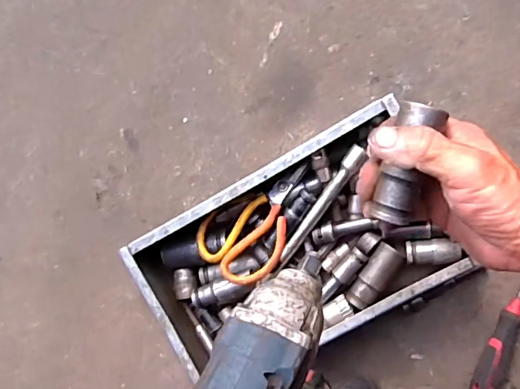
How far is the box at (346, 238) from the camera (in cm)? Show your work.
Edge pixels: (119, 250), (397, 110)
True span ≈ 35.7 cm
Span in the image = √((397 − 119)² + (250 − 110)²) = 311 px
Focal length ≈ 480 px
Distance from the camera = focal length × true span ÷ span in the image = 480 × 35.7 ÷ 311 = 55.1 cm
